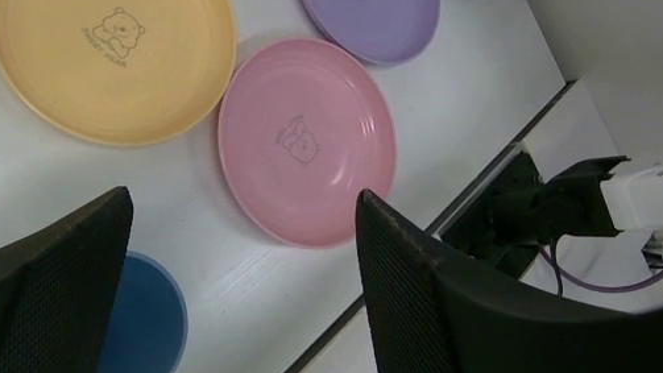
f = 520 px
To get the blue cup closer to the gripper, should someone slide it right or left in the camera image?
right
Someone who gets it right says the blue cup is on which side of the gripper in the camera view, right or left?
left
If the image centre were the origin and the x-axis pointed right, would the yellow-orange plate seen at (112,37)'s x value be positive or negative?
negative
